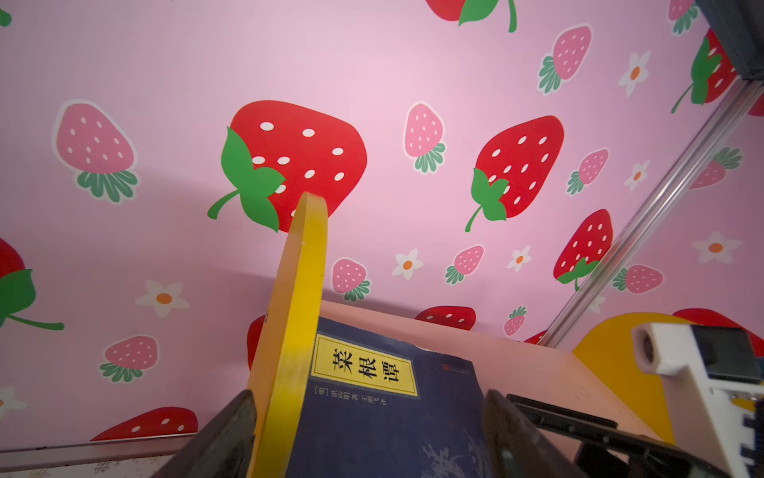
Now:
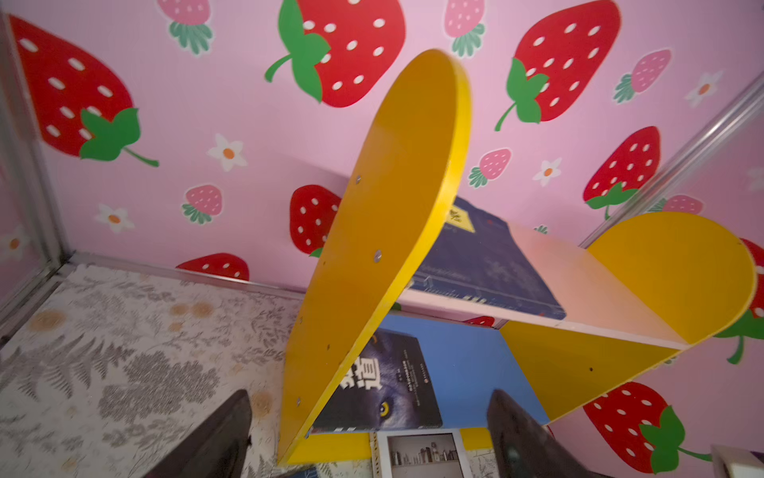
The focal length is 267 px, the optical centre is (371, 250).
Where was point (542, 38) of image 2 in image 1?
[499, 150]
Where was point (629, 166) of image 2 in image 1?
[589, 243]
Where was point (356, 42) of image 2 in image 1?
[314, 170]
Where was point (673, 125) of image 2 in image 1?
[619, 206]
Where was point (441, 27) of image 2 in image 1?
[403, 149]
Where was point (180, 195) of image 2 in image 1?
[96, 356]
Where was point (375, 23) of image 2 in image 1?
[333, 152]
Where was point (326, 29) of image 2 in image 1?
[279, 162]
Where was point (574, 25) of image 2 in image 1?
[525, 137]
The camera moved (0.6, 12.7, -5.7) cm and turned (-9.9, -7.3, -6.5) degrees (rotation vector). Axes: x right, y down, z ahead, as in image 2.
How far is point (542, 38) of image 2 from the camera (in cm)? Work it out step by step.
Match in image 1: (499, 150)
Lens distortion: small, but non-square pixels can throw off triangulation
Depth ~ 44.2 cm
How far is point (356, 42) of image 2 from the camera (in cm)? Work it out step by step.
Match in image 1: (314, 170)
Lens distortion: small, but non-square pixels can throw off triangulation
Depth ~ 41.2 cm
